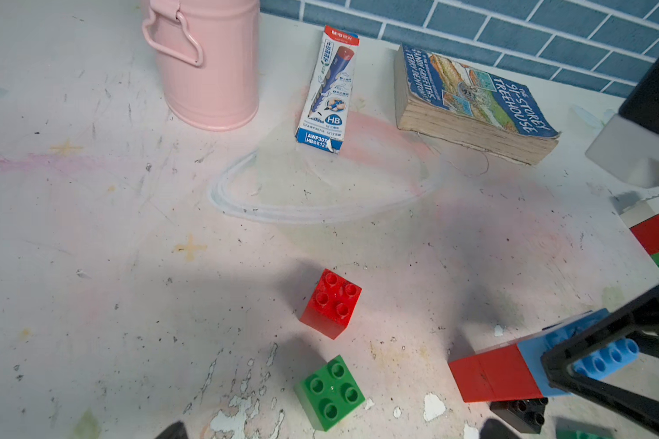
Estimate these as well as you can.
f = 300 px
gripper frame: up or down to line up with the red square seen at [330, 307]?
down
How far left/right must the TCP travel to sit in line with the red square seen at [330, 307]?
left: 0.3 centimeters
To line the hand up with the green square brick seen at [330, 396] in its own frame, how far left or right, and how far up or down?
left: 0.2 centimeters, then down: 7.3 centimeters
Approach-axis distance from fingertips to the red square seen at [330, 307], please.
11.4 centimeters
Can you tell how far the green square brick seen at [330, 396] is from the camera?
19.0 centimeters
